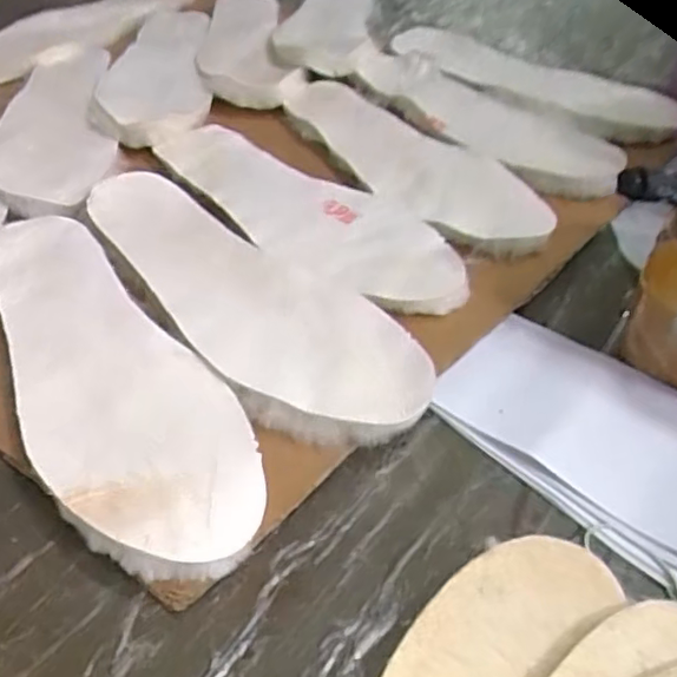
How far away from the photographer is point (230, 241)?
17.74 inches

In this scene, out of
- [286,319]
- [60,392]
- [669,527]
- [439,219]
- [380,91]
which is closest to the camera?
[669,527]

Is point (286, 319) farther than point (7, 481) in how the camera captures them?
Yes

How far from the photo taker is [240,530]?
304 millimetres

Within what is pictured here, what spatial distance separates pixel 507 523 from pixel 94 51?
569 millimetres

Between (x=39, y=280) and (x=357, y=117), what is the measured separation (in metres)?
0.284

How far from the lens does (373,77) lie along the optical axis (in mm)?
629

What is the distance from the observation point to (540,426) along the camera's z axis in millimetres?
365

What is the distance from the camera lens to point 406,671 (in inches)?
10.81

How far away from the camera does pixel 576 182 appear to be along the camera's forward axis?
501 mm

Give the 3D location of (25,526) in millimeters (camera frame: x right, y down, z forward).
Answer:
(-147, 88, 334)

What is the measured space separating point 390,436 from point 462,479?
4.2 centimetres

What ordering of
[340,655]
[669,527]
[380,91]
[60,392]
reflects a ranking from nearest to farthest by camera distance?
[340,655] < [669,527] < [60,392] < [380,91]

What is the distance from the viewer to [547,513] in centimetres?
33.9

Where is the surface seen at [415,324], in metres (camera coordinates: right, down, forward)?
(0.046, -0.008, 0.421)

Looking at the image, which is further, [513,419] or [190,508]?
[513,419]

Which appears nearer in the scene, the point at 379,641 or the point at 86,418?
the point at 379,641

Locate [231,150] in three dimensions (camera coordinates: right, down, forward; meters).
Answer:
(-0.081, -0.142, 0.538)

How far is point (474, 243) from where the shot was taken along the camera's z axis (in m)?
0.458

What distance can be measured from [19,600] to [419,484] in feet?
0.616

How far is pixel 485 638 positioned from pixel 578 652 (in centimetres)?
3.6

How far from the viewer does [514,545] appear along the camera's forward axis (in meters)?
0.319

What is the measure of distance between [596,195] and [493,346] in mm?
169
